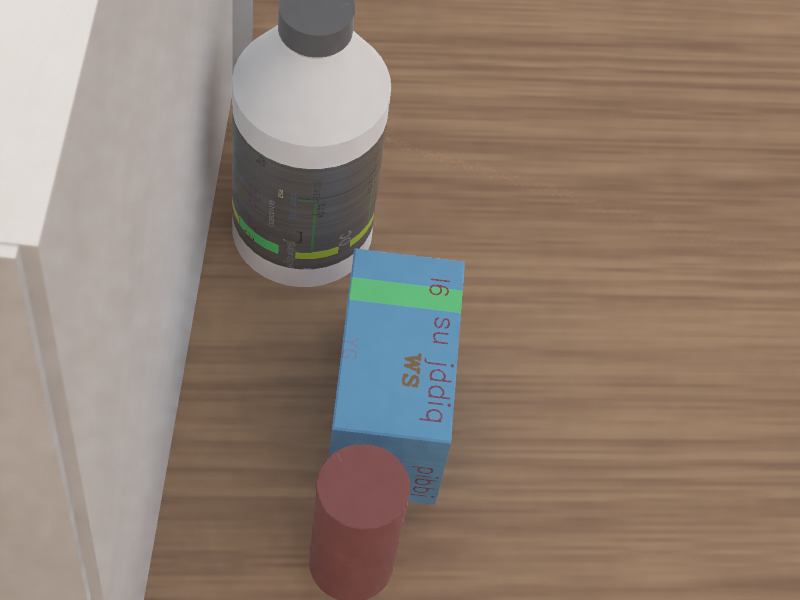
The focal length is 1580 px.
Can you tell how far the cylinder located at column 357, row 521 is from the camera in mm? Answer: 591 mm
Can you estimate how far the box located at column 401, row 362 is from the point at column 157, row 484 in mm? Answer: 112 mm
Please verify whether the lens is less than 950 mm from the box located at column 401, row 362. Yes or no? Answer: yes
